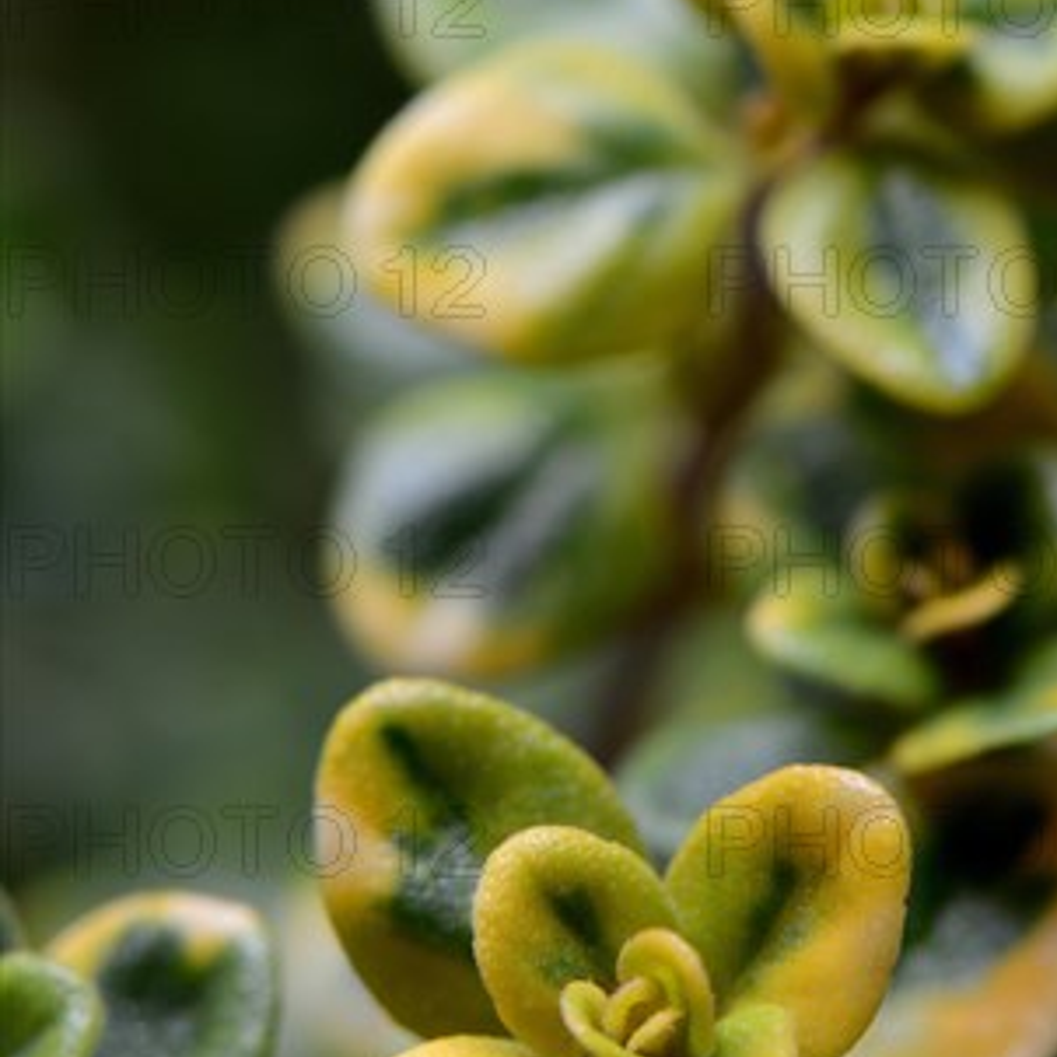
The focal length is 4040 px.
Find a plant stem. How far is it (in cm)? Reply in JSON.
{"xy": [698, 491], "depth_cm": 9.8}
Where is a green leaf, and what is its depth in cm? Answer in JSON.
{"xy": [547, 208], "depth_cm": 9.0}
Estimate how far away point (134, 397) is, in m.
0.12
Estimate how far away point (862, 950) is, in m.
0.08
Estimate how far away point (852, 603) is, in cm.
8.9
